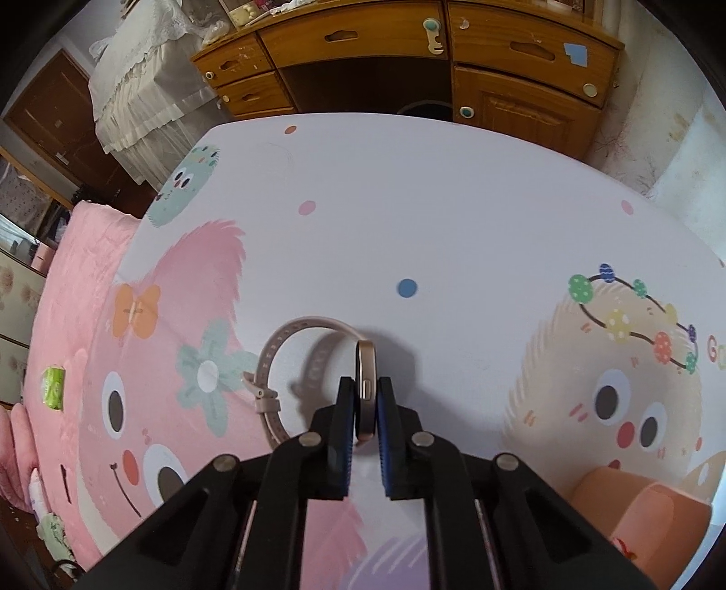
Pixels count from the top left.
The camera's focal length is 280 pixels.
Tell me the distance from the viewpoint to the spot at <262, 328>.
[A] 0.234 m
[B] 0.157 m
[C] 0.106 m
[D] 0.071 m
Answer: [B] 0.157 m
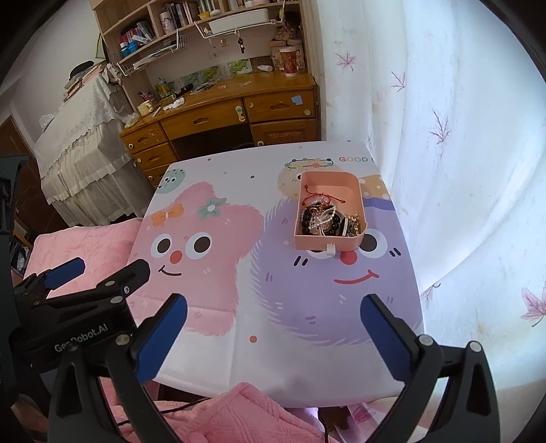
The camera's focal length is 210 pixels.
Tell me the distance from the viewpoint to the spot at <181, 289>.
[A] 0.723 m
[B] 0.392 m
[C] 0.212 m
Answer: [B] 0.392 m
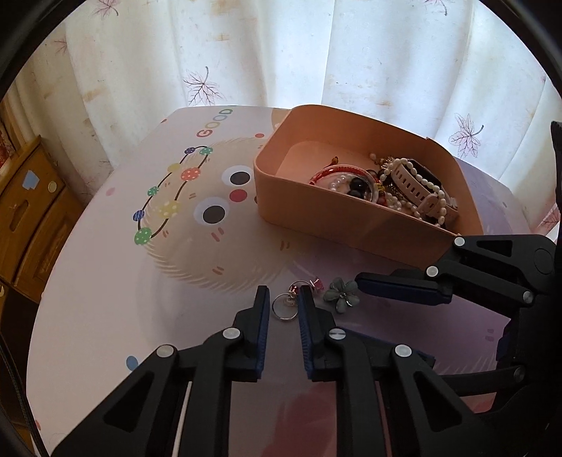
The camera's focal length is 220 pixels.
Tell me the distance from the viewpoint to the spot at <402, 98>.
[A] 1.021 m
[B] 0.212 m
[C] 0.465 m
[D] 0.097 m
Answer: [B] 0.212 m
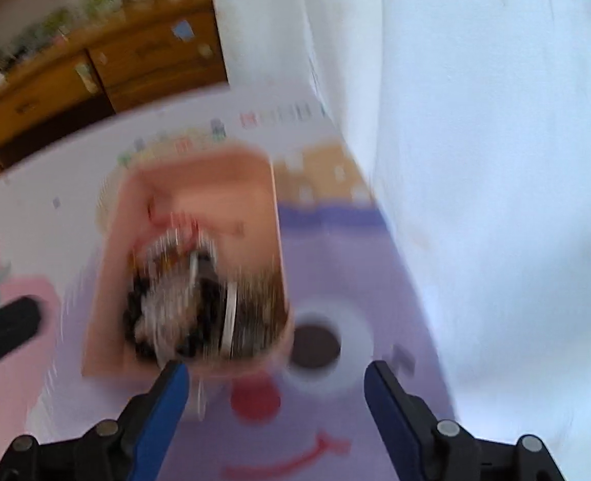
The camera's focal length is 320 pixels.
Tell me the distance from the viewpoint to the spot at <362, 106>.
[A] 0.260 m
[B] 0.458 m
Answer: [A] 0.260 m
